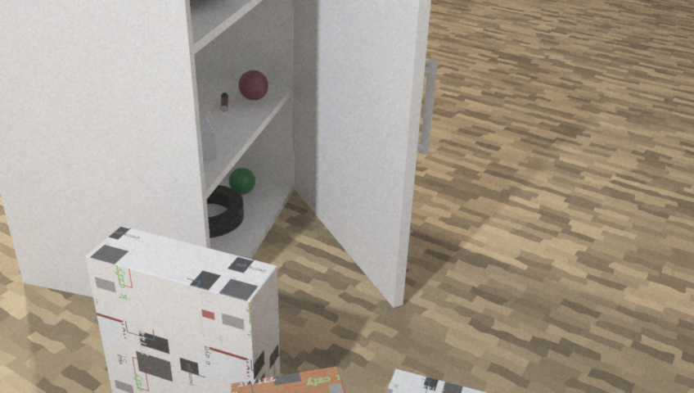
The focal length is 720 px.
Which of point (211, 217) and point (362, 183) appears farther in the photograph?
point (211, 217)

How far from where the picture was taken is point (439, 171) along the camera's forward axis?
49.03 inches

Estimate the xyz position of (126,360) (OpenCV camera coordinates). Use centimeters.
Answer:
(-23.1, 17.2, 74.9)

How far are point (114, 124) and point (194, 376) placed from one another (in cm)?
28.5

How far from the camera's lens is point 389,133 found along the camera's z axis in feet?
2.74

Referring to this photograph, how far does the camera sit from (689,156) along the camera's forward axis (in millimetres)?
1322

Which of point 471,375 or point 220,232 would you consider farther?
point 220,232

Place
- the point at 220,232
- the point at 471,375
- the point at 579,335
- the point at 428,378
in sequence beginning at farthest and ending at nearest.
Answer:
the point at 220,232 > the point at 579,335 > the point at 471,375 > the point at 428,378

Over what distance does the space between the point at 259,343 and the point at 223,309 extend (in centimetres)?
5.5

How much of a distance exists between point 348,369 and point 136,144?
0.35m

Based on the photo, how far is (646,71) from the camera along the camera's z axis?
1686 millimetres

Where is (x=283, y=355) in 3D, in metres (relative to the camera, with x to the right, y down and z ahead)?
(-0.076, 0.189, 0.852)

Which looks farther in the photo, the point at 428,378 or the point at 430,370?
the point at 430,370

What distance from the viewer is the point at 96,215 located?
0.86m

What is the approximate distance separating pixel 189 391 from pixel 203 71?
0.54 metres

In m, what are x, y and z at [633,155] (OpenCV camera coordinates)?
(0.528, -0.075, 1.318)

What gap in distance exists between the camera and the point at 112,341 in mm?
741

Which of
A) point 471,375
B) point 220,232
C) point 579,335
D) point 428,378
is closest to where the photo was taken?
point 428,378

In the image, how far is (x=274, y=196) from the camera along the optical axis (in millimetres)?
1140

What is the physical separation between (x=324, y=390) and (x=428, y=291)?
1.252 feet

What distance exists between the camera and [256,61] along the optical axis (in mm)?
1068

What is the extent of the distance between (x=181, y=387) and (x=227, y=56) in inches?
20.84

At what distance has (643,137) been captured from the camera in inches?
54.58
